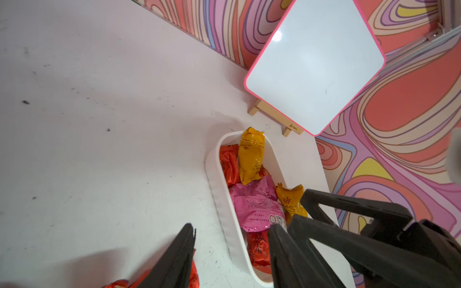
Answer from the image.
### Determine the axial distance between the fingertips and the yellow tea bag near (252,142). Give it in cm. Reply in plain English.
Still 22.7 cm.

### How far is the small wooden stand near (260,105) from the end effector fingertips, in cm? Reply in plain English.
Estimated at 36.5 cm.

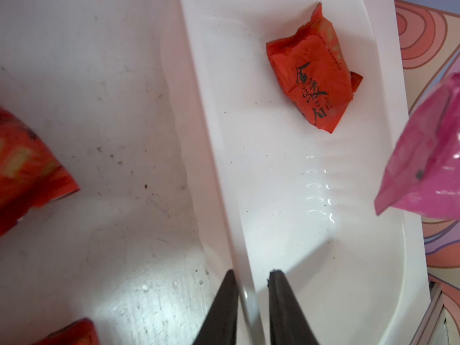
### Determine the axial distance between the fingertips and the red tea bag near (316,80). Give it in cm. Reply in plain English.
Still 13.4 cm.

